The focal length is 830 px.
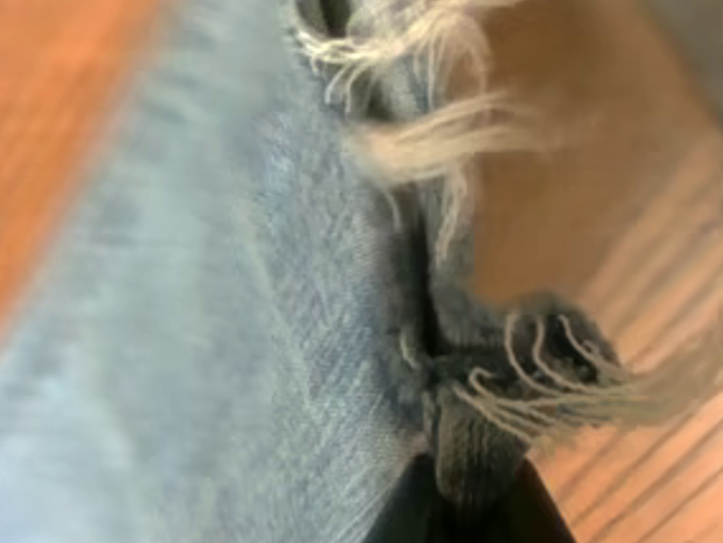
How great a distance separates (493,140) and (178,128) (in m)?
0.09

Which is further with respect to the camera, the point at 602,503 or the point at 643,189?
the point at 602,503

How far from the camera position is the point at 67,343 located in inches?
11.40

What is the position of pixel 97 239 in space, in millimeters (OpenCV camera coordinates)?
(-80, -10, 266)

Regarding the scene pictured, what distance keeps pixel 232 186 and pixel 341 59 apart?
5.3cm

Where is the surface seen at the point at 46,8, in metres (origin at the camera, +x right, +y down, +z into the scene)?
(-0.087, -0.074, 0.238)

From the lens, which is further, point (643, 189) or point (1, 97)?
point (1, 97)

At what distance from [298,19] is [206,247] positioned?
78 mm

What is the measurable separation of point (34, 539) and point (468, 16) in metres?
0.26

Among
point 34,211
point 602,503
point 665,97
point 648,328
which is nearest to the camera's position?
point 665,97

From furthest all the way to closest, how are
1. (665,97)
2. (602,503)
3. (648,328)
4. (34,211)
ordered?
1. (34,211)
2. (602,503)
3. (648,328)
4. (665,97)

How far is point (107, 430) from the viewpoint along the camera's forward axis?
303 mm

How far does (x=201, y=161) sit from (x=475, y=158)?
0.08 m

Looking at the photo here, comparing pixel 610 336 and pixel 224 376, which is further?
pixel 224 376

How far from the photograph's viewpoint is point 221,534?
308 mm

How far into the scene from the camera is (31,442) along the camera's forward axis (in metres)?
0.32

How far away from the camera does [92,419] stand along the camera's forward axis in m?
0.30

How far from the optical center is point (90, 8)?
233mm

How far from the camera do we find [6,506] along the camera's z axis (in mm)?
334

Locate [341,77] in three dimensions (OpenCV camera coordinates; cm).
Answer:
(-0.5, -5.0, 20.9)

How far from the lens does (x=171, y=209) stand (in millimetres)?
251

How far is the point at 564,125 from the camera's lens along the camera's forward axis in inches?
7.87

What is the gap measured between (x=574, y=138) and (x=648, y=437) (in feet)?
0.29
